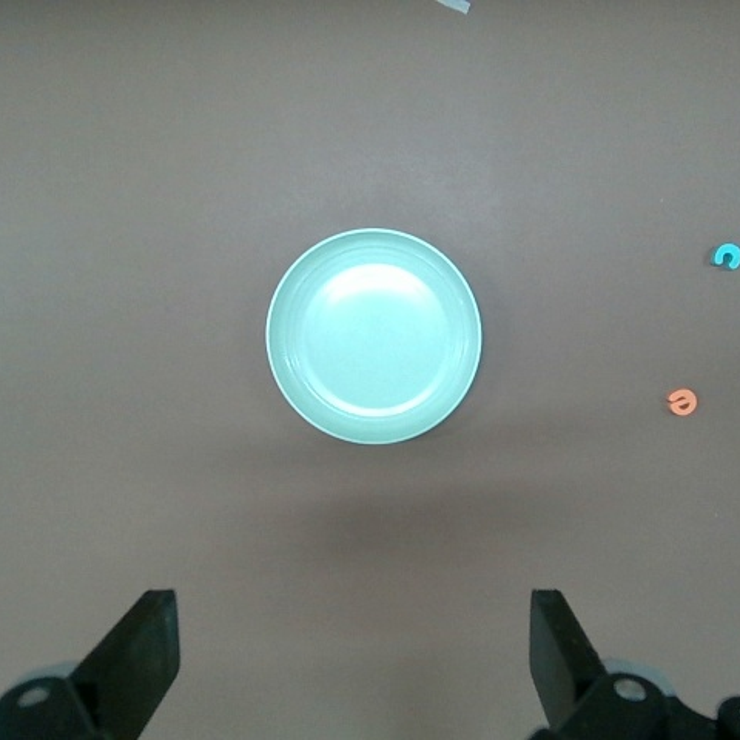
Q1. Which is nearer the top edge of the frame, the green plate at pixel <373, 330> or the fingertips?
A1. The green plate at pixel <373, 330>

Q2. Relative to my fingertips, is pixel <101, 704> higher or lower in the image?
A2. Lower

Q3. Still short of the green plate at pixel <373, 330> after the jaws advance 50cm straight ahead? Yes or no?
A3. No

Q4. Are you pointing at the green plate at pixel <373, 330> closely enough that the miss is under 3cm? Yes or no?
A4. No

